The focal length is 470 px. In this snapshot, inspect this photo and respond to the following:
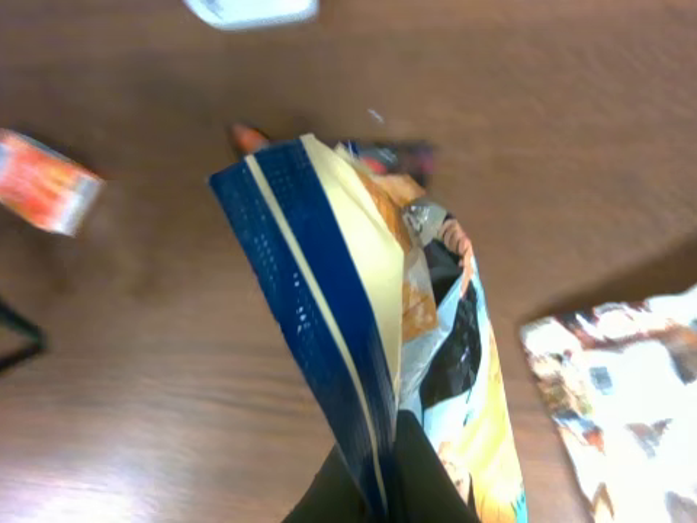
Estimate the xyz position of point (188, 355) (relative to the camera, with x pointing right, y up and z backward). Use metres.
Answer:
(-0.116, -0.068, -0.352)

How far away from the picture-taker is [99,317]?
37.3 centimetres

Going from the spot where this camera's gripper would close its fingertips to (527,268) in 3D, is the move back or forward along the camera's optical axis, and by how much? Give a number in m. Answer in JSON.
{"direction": "forward", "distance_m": 0.201}

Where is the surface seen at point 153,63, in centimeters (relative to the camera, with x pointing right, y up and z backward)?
(-15.2, 15.5, -37.8)

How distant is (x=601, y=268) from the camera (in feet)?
0.931

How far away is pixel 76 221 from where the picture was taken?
38.4 centimetres

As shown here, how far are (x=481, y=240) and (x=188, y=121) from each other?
0.778 feet

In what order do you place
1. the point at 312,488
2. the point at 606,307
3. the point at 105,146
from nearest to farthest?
the point at 312,488, the point at 606,307, the point at 105,146

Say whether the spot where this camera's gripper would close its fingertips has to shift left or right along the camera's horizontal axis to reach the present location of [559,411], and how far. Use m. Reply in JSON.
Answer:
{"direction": "right", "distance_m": 0.125}

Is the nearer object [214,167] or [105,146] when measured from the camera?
[214,167]

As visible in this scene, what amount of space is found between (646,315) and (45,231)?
44.3cm

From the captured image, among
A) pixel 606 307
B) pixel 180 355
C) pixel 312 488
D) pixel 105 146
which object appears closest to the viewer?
pixel 312 488

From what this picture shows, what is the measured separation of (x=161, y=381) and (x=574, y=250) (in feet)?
0.993

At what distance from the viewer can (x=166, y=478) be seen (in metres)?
0.349

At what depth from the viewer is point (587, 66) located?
0.294 m

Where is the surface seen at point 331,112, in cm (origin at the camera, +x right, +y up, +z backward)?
(-1.1, 10.6, -33.7)

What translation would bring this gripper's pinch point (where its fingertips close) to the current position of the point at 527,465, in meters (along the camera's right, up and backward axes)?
(0.106, -0.093, -0.192)

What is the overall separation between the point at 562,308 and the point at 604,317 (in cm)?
2.5

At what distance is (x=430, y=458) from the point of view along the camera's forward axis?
0.232ft

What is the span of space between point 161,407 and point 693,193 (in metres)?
0.387

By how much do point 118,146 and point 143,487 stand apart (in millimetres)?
259

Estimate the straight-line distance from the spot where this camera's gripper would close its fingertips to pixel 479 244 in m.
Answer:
0.229

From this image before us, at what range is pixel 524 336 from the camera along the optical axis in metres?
0.292

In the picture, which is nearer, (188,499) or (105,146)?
(188,499)

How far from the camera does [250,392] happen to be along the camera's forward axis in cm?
33.8

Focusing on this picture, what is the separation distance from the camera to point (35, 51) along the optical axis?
16.11 inches

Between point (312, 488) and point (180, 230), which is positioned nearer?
point (312, 488)
